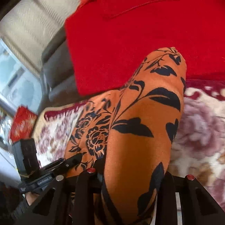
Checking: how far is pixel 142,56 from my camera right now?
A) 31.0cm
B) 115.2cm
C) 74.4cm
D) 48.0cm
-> A
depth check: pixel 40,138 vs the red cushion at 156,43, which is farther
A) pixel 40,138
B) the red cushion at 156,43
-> A
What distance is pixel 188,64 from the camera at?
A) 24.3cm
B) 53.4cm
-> A
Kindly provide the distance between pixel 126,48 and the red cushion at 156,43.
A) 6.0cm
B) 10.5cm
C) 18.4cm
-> B
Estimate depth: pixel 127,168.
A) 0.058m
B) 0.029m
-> A
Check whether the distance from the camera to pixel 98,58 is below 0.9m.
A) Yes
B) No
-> A
